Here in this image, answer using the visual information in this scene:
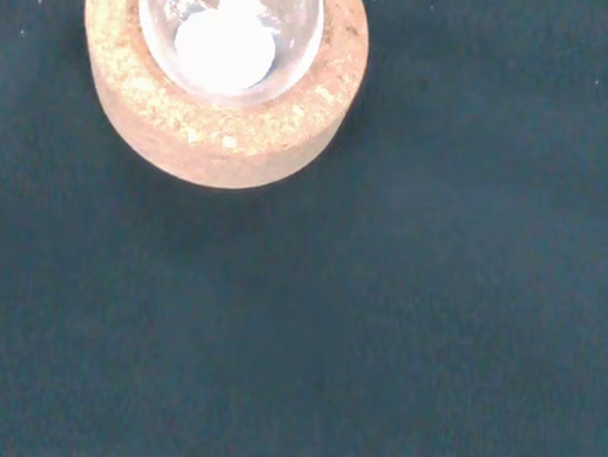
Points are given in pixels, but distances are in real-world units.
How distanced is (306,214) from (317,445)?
69 mm

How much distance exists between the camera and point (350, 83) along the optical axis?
0.240 metres

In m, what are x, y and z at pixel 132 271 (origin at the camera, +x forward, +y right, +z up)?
(0.242, -0.049, -0.012)

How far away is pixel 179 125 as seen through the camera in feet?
0.745

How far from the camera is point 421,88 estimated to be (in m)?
0.275

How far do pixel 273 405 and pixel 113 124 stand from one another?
0.310 feet

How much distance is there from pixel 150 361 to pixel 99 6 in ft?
0.319

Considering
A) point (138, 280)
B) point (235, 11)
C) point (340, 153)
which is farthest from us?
point (340, 153)

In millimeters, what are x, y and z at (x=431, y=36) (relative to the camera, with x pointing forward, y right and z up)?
(282, 42, 64)

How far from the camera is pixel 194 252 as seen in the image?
0.809 feet

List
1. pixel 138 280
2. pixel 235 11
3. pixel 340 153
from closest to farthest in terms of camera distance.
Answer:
pixel 235 11 → pixel 138 280 → pixel 340 153

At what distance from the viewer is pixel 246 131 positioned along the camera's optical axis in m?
0.231

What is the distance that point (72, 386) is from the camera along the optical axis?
230 millimetres

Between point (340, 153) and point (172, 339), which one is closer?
point (172, 339)

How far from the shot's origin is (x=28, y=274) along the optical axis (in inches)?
9.33

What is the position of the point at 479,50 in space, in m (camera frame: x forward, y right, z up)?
(0.283, 0.059, 0.060)

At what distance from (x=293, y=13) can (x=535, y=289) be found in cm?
11.3

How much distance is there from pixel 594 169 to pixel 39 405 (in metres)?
0.187

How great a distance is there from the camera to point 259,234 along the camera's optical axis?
252 mm

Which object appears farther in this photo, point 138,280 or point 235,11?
point 138,280

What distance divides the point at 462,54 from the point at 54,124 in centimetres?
13.2

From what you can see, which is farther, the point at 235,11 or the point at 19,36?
the point at 19,36

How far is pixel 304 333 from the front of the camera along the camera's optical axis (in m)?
0.245
